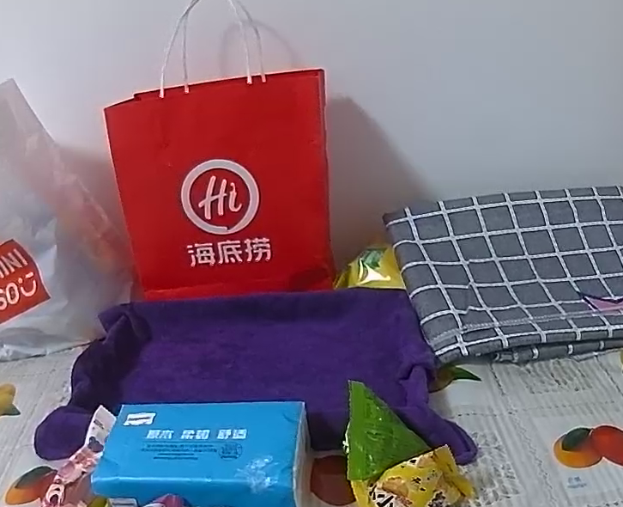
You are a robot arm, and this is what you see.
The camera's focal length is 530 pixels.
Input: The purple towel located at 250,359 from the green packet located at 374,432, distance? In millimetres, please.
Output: 215 millimetres.
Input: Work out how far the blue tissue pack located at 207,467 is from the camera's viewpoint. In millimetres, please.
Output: 331 millimetres.
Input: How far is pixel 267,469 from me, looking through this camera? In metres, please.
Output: 0.325 metres.
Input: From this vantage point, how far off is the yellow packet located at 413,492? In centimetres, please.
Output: 32.1 centimetres.
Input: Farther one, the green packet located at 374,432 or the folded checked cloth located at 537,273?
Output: The folded checked cloth.
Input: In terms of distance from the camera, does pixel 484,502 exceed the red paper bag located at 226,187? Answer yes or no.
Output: No.
